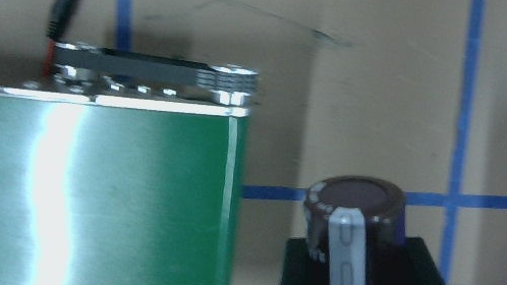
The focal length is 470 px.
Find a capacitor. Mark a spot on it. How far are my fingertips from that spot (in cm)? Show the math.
Where the fingertips would meet: pixel (354, 266), depth ≈ 16.0 cm
Capacitor: pixel (353, 212), depth ≈ 13.6 cm
Ahead = object depth − fingertip depth = 13.6 − 16.0 = -2.4 cm
Right of the fingertips ≈ -0.2 cm
Down from the fingertips ≈ -2.4 cm
Straight-line distance = √(ahead² + right² + down²) = √((-2.4)² + (-0.2)² + (-2.4)²) = 3.4 cm
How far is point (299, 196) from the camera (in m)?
0.331
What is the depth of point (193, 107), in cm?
25.2
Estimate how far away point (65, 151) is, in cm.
25.5
